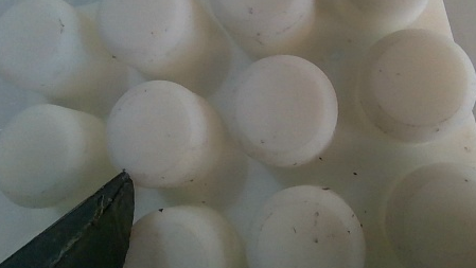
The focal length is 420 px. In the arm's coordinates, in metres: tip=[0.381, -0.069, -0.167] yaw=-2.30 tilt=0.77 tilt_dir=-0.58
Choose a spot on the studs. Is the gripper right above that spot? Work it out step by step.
Studs: pixel (282, 109)
Where the gripper would land: (310, 197)
Offset right in the picture ≈ -0.006 m
Offset up in the picture ≈ 0.019 m
Picture right, in the arm's axes = (cos(yaw), sin(yaw)) = (cos(-2.30), sin(-2.30)) = (-0.666, -0.746)
Picture up, in the arm's axes = (-sin(yaw), cos(yaw)) = (0.746, -0.666)
Move = offset right × picture right + offset up × picture up = -0.006 × (-0.666, -0.746) + 0.019 × (0.746, -0.666) = (0.018, -0.008) m
New position = tip + move = (0.381, -0.069) + (0.018, -0.008) = (0.399, -0.077) m
Distance to move = √(0.018² + (-0.008)²) = 0.01970 m
Lined up (within 0.02 m)? 0.01970 < 0.02, so yes
